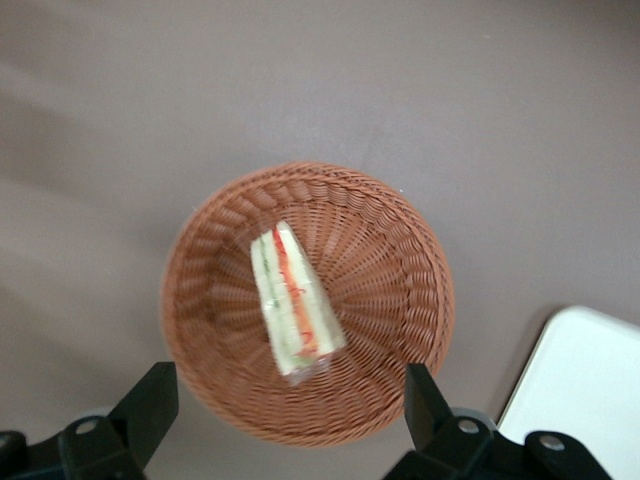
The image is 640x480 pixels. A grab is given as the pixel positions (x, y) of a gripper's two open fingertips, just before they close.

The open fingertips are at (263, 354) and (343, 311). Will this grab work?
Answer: Yes

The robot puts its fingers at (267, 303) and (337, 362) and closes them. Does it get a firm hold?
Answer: No

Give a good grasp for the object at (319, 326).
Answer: [[256, 346], [338, 300]]

